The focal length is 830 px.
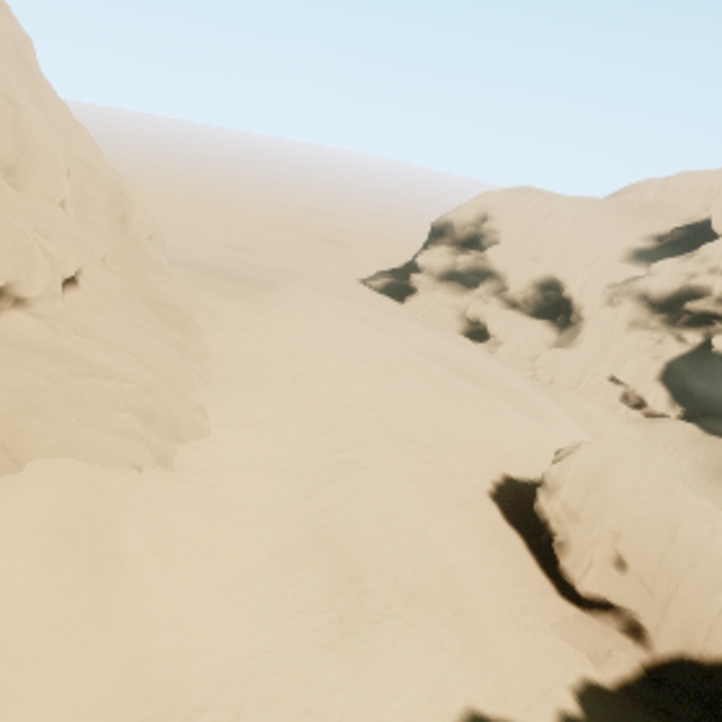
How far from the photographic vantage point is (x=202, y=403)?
1254 inches

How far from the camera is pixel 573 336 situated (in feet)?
250

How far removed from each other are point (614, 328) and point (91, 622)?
61319 millimetres

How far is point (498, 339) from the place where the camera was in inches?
3164

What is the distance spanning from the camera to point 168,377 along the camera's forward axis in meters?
30.7

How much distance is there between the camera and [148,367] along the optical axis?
29414 mm

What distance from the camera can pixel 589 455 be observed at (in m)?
35.6

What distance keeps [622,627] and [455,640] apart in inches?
301

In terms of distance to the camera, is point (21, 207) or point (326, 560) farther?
point (326, 560)

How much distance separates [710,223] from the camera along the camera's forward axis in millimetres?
84852

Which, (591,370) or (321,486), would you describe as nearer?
(321,486)

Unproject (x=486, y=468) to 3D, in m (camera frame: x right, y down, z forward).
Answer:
(5.29, 4.47, 40.04)

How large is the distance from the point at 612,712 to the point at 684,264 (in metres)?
52.4

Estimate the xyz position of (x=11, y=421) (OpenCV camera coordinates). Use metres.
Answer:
(-9.03, 1.54, 20.58)

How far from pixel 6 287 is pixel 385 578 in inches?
608

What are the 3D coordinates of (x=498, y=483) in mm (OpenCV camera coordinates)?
(5715, 5030, 39276)

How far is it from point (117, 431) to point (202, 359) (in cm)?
1179

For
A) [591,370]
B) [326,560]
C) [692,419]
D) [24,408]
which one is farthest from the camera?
[591,370]

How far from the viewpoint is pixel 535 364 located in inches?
2872

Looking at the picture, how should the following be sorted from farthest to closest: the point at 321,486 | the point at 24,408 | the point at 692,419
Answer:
the point at 692,419 > the point at 321,486 > the point at 24,408

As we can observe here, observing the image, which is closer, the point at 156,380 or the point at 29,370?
the point at 29,370

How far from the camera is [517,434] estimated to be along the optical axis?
154 feet

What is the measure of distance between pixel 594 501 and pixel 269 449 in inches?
490
